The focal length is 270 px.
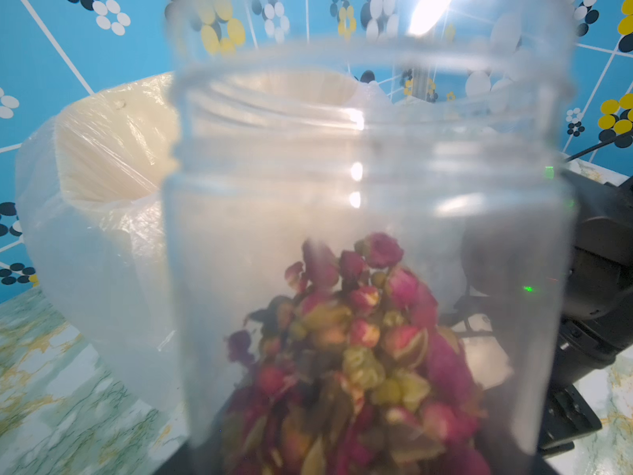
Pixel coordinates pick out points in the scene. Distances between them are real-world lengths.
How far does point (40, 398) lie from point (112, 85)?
1.309ft

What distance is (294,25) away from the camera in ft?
1.738

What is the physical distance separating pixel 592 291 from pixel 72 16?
1.985 ft

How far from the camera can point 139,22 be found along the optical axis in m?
0.413

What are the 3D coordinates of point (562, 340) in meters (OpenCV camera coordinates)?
(0.164, 0.064, 0.160)

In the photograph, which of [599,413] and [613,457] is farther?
[599,413]

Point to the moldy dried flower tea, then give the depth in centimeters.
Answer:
[353,361], 9.5 centimeters

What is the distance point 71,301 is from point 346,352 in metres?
0.168

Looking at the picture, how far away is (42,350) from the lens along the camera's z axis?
0.412 meters

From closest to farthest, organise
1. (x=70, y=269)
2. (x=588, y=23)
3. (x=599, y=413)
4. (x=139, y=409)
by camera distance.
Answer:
(x=70, y=269) < (x=599, y=413) < (x=139, y=409) < (x=588, y=23)

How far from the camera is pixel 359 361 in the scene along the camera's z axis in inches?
3.71

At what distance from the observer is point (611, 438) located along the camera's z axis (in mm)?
240

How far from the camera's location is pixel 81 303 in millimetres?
174

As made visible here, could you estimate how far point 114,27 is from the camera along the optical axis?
40.4cm

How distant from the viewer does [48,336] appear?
1.394ft

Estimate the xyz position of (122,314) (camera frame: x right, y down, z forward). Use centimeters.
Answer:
(-11.1, 4.1, 17.3)

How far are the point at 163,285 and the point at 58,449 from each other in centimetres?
30.7

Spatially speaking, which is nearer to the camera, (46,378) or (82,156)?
(82,156)

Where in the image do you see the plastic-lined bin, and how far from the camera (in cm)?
[114, 156], 24.9 cm
